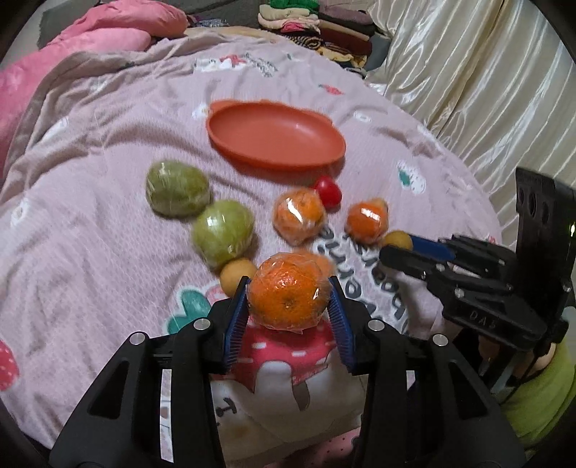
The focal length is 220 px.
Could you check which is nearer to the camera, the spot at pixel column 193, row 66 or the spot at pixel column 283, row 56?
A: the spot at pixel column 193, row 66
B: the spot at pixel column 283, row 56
A
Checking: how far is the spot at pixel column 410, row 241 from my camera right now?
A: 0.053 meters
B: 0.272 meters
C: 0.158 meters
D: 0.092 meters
C
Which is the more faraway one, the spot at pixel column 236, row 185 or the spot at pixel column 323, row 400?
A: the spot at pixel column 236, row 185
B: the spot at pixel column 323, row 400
A
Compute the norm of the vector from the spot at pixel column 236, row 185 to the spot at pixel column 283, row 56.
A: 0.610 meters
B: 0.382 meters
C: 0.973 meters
A
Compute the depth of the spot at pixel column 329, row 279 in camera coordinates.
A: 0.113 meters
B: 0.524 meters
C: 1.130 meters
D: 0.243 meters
A
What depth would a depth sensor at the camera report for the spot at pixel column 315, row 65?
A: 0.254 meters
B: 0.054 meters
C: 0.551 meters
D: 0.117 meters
C
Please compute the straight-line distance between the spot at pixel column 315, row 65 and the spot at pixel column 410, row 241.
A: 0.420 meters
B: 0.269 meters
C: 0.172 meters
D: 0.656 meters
D
